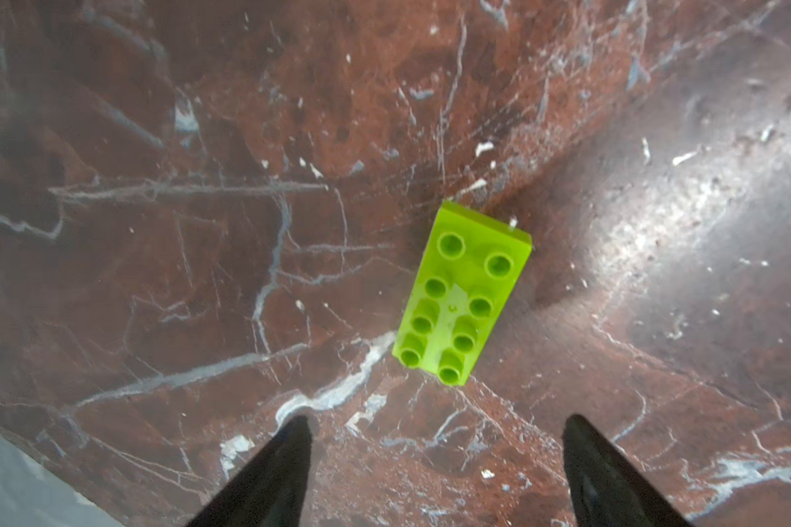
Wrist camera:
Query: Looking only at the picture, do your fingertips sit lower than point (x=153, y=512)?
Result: No.
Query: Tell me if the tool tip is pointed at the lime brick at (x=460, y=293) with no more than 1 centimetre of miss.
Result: No.
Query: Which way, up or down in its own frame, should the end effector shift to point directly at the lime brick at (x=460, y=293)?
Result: Up.
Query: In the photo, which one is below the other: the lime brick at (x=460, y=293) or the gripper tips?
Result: The gripper tips.
